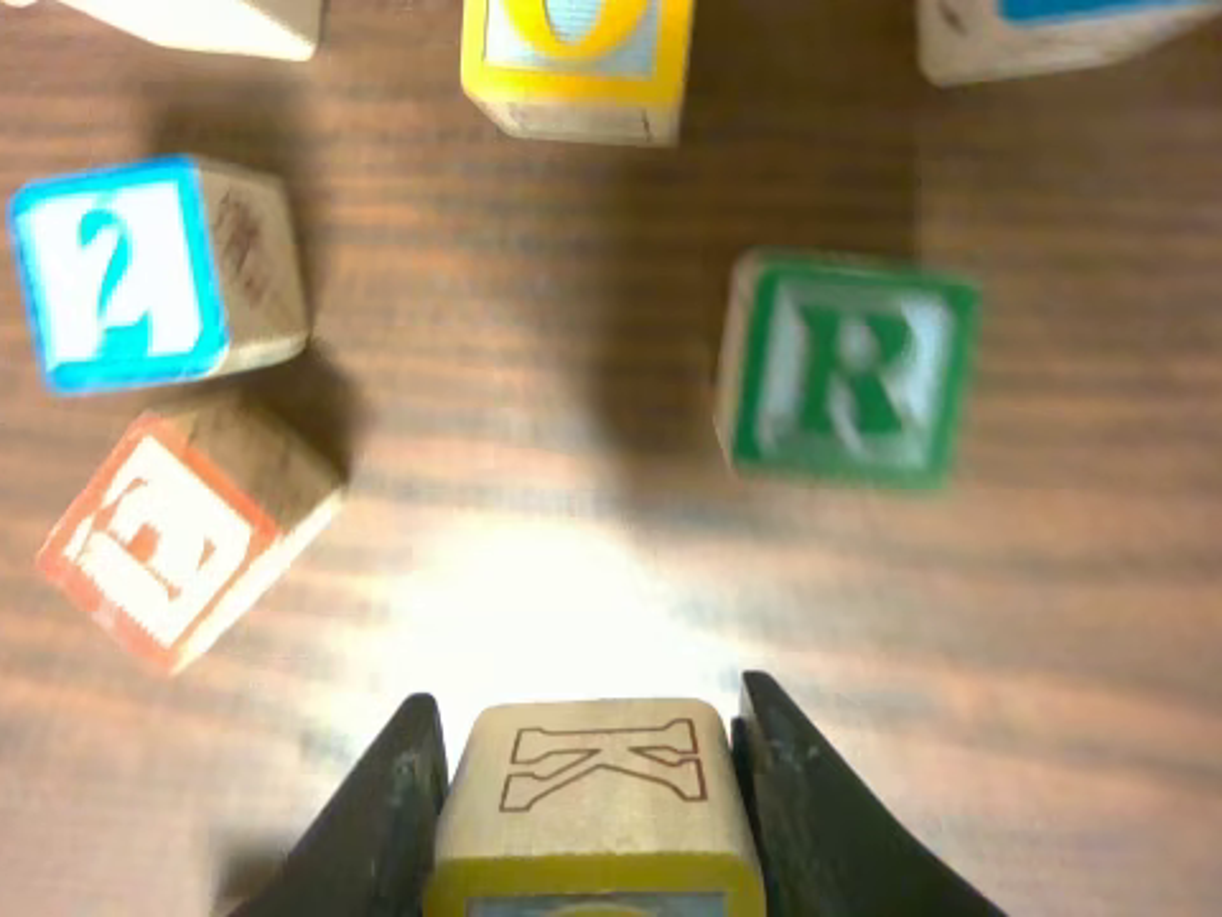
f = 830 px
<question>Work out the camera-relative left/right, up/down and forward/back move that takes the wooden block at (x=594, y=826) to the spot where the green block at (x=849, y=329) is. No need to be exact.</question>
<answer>4 centimeters right, then 5 centimeters up, then 3 centimeters forward</answer>
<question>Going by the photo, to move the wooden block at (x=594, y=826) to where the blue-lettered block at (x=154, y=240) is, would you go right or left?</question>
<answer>Left</answer>
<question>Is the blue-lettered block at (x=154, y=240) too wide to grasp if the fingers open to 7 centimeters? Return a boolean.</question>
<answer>False</answer>
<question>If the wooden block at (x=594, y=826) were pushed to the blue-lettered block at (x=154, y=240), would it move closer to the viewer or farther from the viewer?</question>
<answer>Farther</answer>
